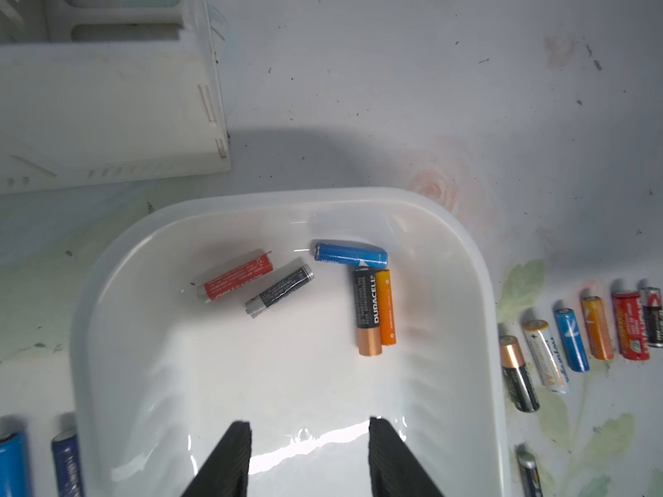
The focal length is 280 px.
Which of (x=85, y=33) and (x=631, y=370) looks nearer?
(x=85, y=33)

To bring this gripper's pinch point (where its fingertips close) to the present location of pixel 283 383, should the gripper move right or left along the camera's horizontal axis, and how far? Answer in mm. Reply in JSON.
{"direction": "left", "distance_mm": 21}

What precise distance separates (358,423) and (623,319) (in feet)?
0.689

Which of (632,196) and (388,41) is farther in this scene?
(632,196)

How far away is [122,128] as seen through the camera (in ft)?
0.329

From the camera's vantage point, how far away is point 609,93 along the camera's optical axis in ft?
0.755

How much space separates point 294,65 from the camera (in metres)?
0.168

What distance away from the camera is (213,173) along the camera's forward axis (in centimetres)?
15.4

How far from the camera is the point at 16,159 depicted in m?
0.104

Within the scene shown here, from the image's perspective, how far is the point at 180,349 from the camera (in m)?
0.142

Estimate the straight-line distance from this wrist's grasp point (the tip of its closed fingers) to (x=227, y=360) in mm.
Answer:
77

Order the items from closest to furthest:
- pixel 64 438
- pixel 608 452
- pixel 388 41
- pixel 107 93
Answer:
1. pixel 107 93
2. pixel 64 438
3. pixel 388 41
4. pixel 608 452

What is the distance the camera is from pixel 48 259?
13.3cm

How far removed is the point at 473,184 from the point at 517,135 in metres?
0.048

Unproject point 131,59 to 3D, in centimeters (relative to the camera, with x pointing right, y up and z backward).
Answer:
(-5.4, 4.7, -7.3)

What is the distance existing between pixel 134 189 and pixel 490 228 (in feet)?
0.730

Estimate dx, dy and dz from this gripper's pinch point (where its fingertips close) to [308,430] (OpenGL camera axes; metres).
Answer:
(-0.007, -0.046, -0.068)

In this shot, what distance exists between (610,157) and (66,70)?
32.1 centimetres

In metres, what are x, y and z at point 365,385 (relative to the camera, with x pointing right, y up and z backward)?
(0.020, -0.080, -0.171)

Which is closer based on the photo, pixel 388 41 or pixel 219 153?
pixel 219 153

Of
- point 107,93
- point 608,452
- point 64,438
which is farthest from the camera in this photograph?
point 608,452

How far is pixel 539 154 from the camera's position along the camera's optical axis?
0.696ft

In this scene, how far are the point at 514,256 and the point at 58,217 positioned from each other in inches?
10.94

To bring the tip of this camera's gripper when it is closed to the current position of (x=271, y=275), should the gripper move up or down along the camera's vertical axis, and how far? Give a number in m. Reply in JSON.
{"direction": "up", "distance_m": 0.040}

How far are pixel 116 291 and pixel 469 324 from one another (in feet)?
0.482

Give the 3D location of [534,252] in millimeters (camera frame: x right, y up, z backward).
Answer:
(142, -4, -209)

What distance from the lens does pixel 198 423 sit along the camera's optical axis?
0.469 ft
